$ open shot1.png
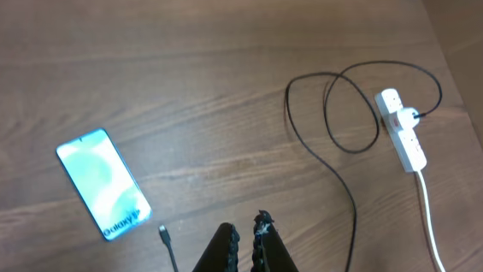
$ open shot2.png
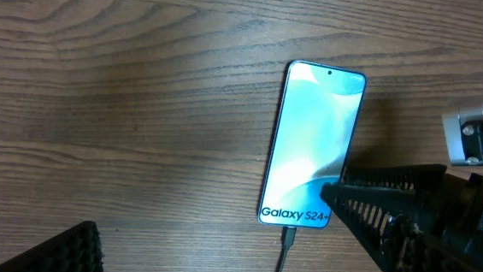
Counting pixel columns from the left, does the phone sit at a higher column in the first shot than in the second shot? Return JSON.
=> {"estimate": "no"}
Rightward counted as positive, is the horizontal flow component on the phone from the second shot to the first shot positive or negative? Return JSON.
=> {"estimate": "negative"}
